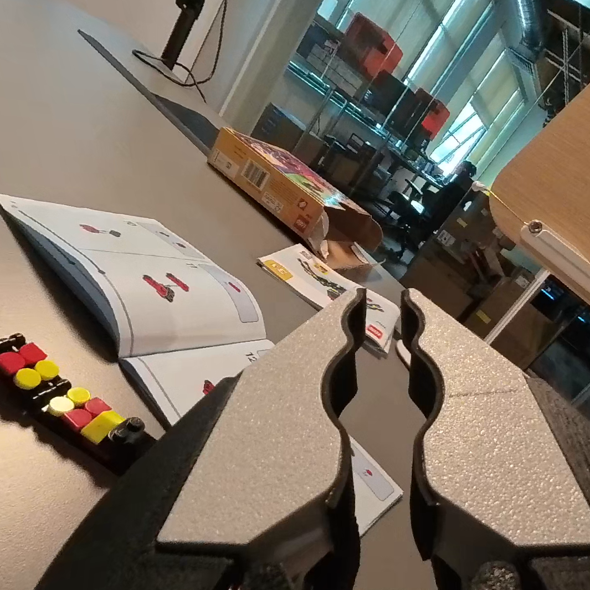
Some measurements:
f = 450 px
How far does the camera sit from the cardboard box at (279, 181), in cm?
Roughly 51.6 cm from the viewpoint.
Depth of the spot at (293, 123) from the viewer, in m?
About 3.930 m from the camera.
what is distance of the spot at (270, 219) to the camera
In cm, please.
Its depth is about 52.4 cm.
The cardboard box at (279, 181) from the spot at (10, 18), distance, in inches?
Around 13.0 in, point to point.
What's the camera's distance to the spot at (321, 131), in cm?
Depth: 461.6 cm.
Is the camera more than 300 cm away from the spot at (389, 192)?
Yes
